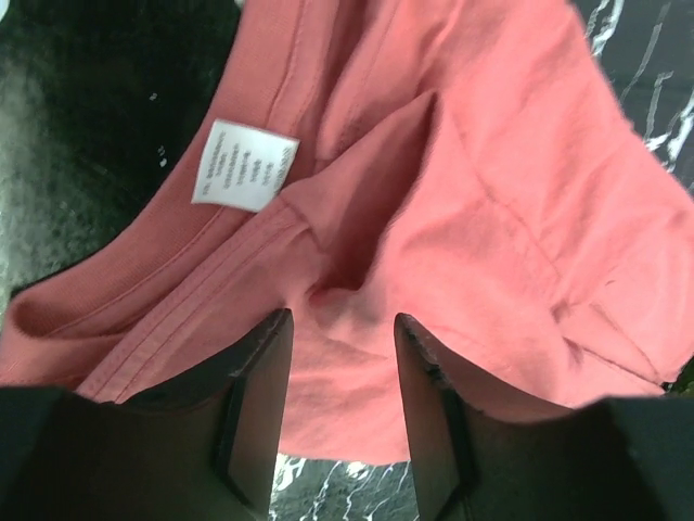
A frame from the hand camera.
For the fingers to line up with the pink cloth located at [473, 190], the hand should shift 5.4 centimetres to the right.
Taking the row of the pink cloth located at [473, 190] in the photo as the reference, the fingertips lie below it.
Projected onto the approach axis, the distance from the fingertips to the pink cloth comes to 5.6 centimetres.
